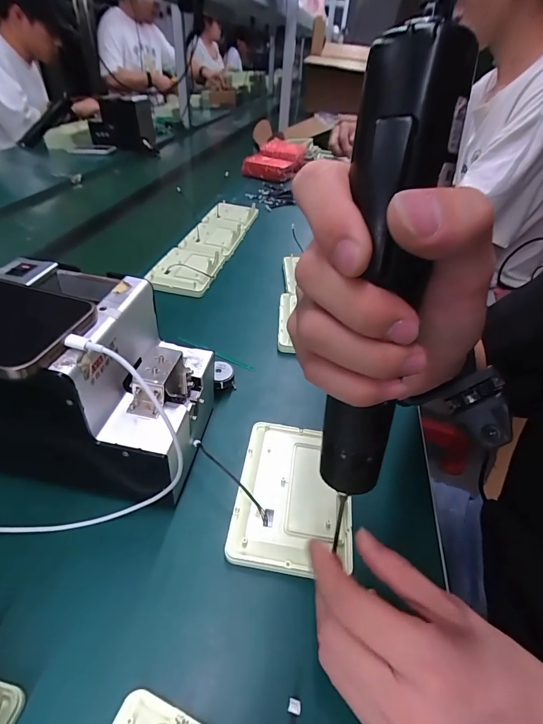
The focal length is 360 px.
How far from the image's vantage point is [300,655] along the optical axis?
0.807 feet

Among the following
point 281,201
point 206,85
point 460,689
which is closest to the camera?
point 460,689

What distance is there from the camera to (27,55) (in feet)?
4.255

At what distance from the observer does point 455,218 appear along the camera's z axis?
12.0cm

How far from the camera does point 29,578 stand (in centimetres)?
26.3

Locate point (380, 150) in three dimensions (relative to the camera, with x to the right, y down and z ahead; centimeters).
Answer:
(4.0, -7.8, 13.3)

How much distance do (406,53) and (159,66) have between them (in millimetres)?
2676

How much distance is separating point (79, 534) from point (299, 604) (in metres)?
0.179

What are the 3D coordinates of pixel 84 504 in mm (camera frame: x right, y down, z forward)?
(-156, 119, 302)

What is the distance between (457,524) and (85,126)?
4.965 feet

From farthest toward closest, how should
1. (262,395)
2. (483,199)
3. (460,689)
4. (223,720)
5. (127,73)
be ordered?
(127,73), (262,395), (223,720), (460,689), (483,199)

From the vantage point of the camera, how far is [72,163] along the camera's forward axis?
122.8 cm

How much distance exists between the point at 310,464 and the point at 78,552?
7.91 inches

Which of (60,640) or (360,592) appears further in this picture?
(60,640)

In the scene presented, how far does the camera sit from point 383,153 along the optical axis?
0.133 metres

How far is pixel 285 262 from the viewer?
26.11 inches

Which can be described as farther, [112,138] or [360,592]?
[112,138]

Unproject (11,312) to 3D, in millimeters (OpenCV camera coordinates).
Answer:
(-212, -40, 296)

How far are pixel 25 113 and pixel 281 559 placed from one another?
1609mm

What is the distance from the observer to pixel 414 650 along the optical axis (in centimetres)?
16.9

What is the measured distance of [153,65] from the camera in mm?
2053

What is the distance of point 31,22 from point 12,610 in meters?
1.713

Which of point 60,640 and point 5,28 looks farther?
point 5,28
